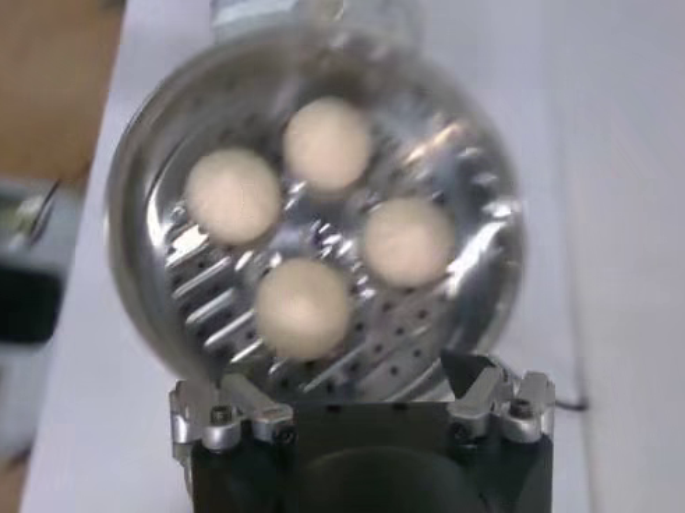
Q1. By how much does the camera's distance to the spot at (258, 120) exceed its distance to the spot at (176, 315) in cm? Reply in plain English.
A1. The range offset of the spot at (258, 120) beyond the spot at (176, 315) is 6.4 cm.

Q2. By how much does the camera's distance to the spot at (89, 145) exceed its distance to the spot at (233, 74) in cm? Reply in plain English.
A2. The range offset of the spot at (89, 145) beyond the spot at (233, 74) is 93.6 cm.

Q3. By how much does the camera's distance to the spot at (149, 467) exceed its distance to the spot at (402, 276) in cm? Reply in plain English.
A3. The range offset of the spot at (149, 467) beyond the spot at (402, 276) is 9.1 cm.

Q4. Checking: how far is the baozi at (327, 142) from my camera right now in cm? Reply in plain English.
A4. The baozi at (327, 142) lies at roughly 37.6 cm from the camera.

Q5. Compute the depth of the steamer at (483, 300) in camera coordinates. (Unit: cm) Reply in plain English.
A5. The camera depth at the steamer at (483, 300) is 35.1 cm.

